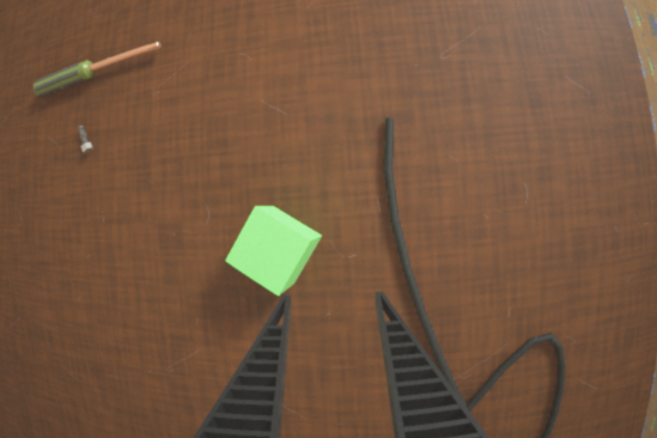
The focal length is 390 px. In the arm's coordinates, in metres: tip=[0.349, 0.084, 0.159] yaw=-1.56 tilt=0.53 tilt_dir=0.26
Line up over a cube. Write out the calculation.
Cube: at (273, 248)
Going straight down, the gripper lands at: (356, 260)
Gap right in the picture ≈ -0.046 m
Gap up in the picture ≈ 0.013 m
Picture right, in the arm's axes = (cos(yaw), sin(yaw)) = (cos(-1.56), sin(-1.56)) = (0.011, -1.000)
Picture up, in the arm's axes = (-sin(yaw), cos(yaw)) = (1.000, 0.011)
Move = gap right × picture right + gap up × picture up = -0.046 × (0.011, -1.000) + 0.013 × (1.000, 0.011) = (0.012, 0.046) m
New position = tip + move = (0.349, 0.084) + (0.012, 0.046) = (0.361, 0.130) m
Distance to move = √(0.012² + 0.046²) = 0.048 m
Lined up to begin with (within 0.02 m)? 0.048 ≥ 0.02, so no
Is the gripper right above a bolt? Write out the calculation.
Bolt: at (85, 143)
Going straight down, the gripper lands at: (356, 260)
Gap right in the picture ≈ -0.226 m
Gap up in the picture ≈ 0.096 m
Picture right, in the arm's axes = (cos(yaw), sin(yaw)) = (cos(-1.56), sin(-1.56)) = (0.011, -1.000)
Picture up, in the arm's axes = (-sin(yaw), cos(yaw)) = (1.000, 0.011)
Move = gap right × picture right + gap up × picture up = -0.226 × (0.011, -1.000) + 0.096 × (1.000, 0.011) = (0.094, 0.227) m
New position = tip + move = (0.349, 0.084) + (0.094, 0.227) = (0.443, 0.311) m
Distance to move = √(0.094² + 0.227²) = 0.246 m
Lined up (within 0.02 m)? 0.246 ≥ 0.02, so no
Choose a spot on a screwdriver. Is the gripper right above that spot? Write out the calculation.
Screwdriver: at (83, 71)
Going straight down, the gripper lands at: (356, 260)
Gap right in the picture ≈ -0.231 m
Gap up in the picture ≈ 0.162 m
Picture right, in the arm's axes = (cos(yaw), sin(yaw)) = (cos(-1.56), sin(-1.56)) = (0.011, -1.000)
Picture up, in the arm's axes = (-sin(yaw), cos(yaw)) = (1.000, 0.011)
Move = gap right × picture right + gap up × picture up = -0.231 × (0.011, -1.000) + 0.162 × (1.000, 0.011) = (0.159, 0.233) m
New position = tip + move = (0.349, 0.084) + (0.159, 0.233) = (0.508, 0.317) m
Distance to move = √(0.159² + 0.233²) = 0.282 m
Lined up (within 0.02 m)? 0.282 ≥ 0.02, so no
